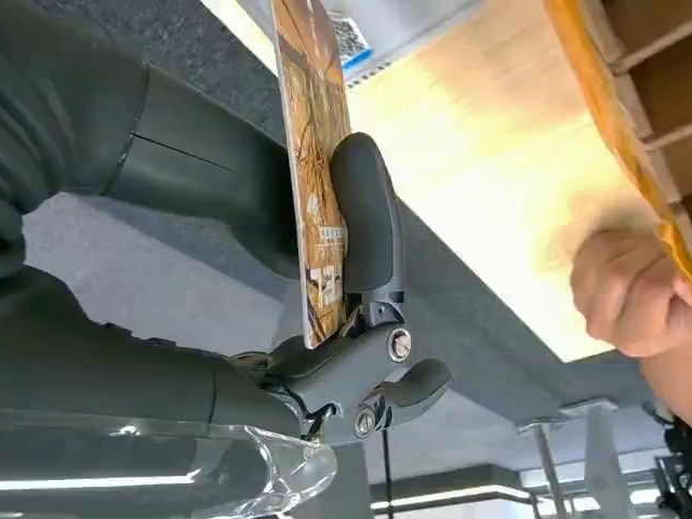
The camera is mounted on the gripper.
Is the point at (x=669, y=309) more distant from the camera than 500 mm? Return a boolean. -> False
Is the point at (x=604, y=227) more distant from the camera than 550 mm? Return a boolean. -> False
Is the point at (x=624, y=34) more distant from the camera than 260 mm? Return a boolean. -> False
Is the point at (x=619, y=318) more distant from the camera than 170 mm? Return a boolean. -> True
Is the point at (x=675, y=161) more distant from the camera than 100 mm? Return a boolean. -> True
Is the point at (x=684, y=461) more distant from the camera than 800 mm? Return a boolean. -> True
